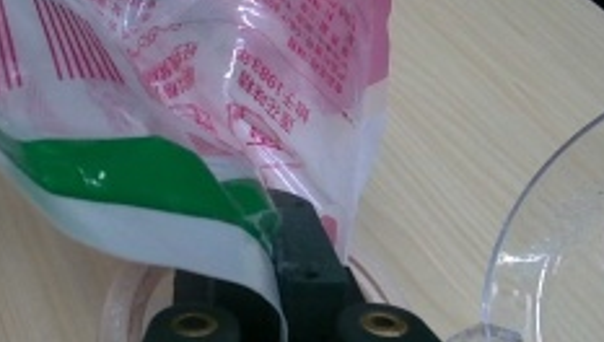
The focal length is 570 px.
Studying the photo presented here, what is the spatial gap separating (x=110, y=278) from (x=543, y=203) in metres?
0.162

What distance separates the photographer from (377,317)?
3.06 inches

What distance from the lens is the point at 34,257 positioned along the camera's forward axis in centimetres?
21.7

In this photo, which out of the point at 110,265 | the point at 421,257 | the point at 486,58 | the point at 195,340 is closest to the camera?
the point at 195,340

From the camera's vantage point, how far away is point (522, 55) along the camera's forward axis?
0.438m

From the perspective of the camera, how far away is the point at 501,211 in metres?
0.325

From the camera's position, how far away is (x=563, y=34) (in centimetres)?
47.5

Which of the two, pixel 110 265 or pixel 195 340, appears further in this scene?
pixel 110 265

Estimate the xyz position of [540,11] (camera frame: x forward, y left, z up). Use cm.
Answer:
(48.9, -18.5, 12.5)

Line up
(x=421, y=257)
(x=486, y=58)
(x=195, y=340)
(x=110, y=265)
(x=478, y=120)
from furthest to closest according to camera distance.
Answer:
(x=486, y=58), (x=478, y=120), (x=421, y=257), (x=110, y=265), (x=195, y=340)

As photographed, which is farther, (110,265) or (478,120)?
(478,120)

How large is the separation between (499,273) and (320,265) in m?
0.066

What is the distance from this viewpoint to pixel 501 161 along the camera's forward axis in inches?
13.85

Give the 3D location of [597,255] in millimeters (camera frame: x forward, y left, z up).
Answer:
(327, -155, -46)

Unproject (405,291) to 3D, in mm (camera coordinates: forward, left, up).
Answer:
(269, -46, -56)

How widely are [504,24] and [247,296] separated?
42.8 cm

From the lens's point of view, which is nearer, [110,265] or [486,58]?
[110,265]

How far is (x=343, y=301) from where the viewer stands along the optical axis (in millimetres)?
83

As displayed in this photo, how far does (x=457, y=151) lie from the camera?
34.6 centimetres

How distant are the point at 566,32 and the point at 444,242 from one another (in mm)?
267

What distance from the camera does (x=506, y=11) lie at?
473 millimetres

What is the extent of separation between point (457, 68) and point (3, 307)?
318 millimetres
